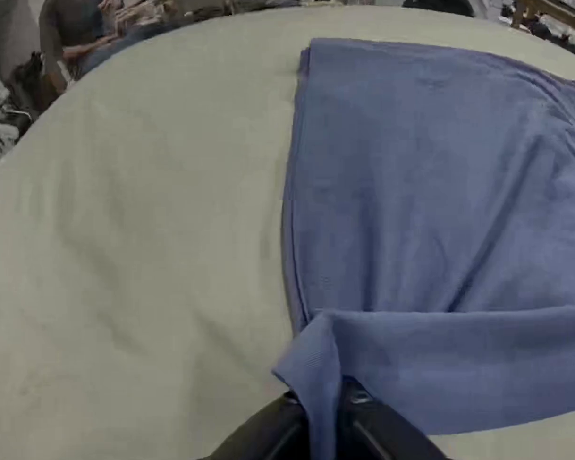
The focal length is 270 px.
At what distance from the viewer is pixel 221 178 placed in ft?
0.630

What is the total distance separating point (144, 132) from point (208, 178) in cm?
13.8

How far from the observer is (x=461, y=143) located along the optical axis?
6.50 inches

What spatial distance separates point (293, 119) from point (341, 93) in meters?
0.054

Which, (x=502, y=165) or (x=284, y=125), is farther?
(x=284, y=125)

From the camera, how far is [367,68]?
0.242 meters

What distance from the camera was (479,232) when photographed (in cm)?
13.7

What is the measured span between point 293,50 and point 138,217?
0.309 metres

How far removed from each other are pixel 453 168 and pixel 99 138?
0.387m

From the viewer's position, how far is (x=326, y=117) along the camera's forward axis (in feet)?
0.701

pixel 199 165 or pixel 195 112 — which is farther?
pixel 195 112

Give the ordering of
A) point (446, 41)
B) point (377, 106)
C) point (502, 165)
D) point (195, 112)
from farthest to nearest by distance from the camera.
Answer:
1. point (446, 41)
2. point (195, 112)
3. point (377, 106)
4. point (502, 165)

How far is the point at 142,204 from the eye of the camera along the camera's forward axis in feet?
0.641

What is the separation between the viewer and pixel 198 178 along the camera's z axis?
19.5 cm

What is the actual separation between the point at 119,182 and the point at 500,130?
331mm

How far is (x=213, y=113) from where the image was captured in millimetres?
247

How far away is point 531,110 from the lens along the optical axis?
17.8 centimetres

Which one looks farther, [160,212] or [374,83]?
[374,83]

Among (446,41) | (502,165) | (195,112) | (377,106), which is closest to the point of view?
(502,165)

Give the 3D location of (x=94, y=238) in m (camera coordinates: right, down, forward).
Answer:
(-0.162, 0.002, 0.191)

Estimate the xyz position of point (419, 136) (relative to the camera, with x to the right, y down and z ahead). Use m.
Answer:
(0.093, -0.071, 0.173)

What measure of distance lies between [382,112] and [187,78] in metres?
0.287

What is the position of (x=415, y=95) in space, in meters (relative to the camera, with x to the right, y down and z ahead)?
(0.103, -0.117, 0.193)
